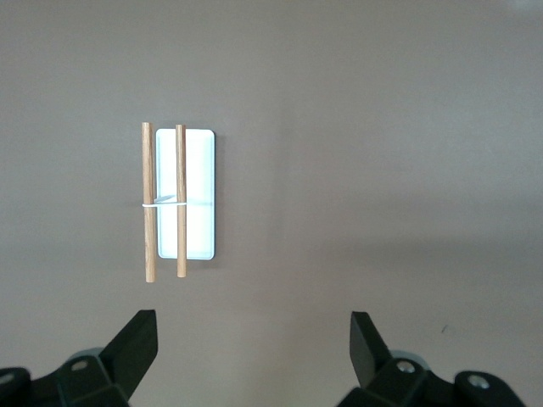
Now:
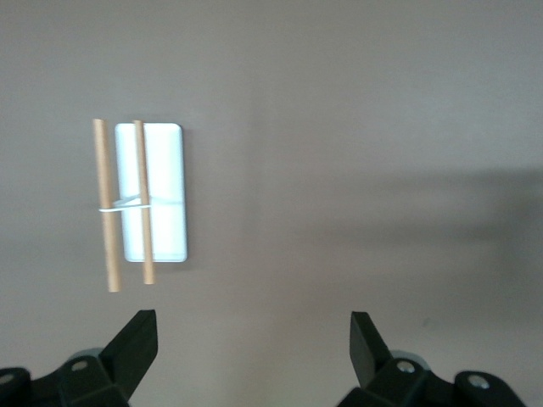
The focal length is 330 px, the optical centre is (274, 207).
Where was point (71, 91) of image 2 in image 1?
[117, 98]
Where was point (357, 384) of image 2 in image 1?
on the gripper
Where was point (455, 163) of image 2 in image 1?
[474, 173]
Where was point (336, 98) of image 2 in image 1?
[360, 109]
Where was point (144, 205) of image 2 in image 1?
[182, 203]
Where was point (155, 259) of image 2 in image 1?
[187, 255]
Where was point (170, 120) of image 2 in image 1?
[205, 127]
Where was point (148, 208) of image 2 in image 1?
[185, 205]
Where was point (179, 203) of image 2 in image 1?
[210, 204]
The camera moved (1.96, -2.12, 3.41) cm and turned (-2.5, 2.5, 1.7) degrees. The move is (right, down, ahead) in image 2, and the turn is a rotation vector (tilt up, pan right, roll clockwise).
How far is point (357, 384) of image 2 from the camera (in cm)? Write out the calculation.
In image 1: it moves with the camera, so can't triangulate
Depth ≈ 64.0 cm
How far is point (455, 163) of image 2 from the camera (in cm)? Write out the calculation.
In image 1: (474, 173)
Lens distortion: small
With the camera's turn undone = (474, 173) rotated by (2.5, -2.5, -1.7) degrees = (455, 154)
Disparity in y = 154 − 163 = -9 px, too small to triangulate
Depth ≈ 57.2 cm
